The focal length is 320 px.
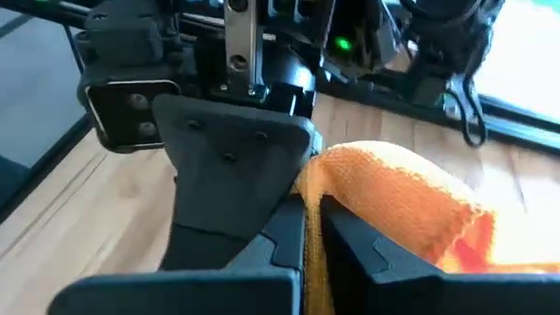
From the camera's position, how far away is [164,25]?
125 mm

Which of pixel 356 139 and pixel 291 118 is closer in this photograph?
pixel 291 118

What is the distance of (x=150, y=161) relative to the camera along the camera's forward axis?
31.6 cm

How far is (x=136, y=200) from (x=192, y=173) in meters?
0.216

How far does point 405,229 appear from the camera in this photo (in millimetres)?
101

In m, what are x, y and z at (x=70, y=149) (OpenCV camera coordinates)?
(-0.206, -0.008, 0.313)

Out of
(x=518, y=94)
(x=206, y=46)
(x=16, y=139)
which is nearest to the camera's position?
(x=206, y=46)

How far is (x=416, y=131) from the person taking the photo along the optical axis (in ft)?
1.257

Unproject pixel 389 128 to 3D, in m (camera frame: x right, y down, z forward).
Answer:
(0.132, -0.035, 0.380)

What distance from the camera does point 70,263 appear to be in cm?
25.0

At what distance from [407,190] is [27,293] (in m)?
0.278

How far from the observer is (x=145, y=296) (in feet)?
0.116

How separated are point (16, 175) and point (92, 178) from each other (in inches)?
2.50

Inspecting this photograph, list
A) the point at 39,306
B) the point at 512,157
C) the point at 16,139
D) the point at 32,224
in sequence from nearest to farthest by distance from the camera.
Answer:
the point at 39,306 < the point at 32,224 < the point at 16,139 < the point at 512,157

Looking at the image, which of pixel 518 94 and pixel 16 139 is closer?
pixel 16 139

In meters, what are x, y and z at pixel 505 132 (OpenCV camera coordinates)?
(0.286, -0.031, 0.389)

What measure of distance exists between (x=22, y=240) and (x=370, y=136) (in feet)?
1.132

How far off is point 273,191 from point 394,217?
40mm

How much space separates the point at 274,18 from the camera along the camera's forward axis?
0.102 metres

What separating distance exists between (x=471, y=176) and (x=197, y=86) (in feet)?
1.128

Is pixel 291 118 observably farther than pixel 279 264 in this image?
Yes

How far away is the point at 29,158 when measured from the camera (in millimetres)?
299

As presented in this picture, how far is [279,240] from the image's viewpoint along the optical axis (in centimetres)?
7.2
